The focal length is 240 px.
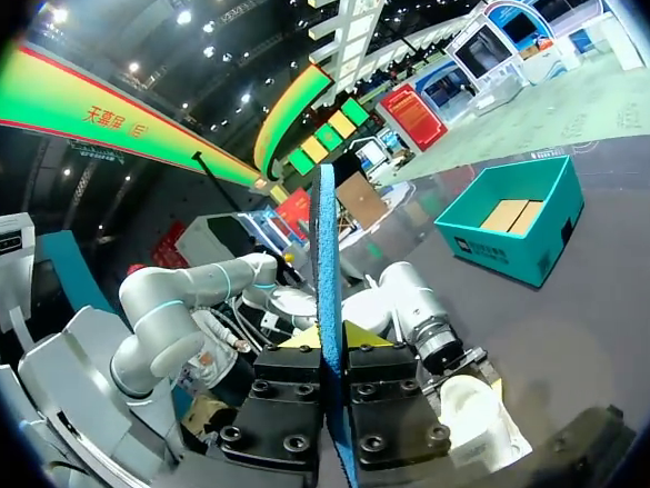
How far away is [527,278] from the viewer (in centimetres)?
35.7

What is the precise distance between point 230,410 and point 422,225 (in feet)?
11.071

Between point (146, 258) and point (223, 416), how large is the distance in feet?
23.370

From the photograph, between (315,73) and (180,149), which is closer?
(180,149)

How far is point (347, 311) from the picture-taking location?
47.2cm

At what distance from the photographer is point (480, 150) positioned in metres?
3.318

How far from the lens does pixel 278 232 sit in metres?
7.185

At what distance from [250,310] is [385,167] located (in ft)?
21.018

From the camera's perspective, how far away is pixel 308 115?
7.428m

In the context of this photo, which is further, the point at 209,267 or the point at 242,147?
the point at 242,147

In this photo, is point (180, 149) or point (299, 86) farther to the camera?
point (299, 86)

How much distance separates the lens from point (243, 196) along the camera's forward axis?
7775mm

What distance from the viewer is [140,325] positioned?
11.74 inches

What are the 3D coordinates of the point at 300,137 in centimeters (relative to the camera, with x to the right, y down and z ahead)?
(-87.9, -370.4, 760.0)

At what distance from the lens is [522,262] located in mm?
348

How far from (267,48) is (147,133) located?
4.246 metres

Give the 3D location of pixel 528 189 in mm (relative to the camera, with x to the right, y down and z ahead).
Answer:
(612, -160, 500)
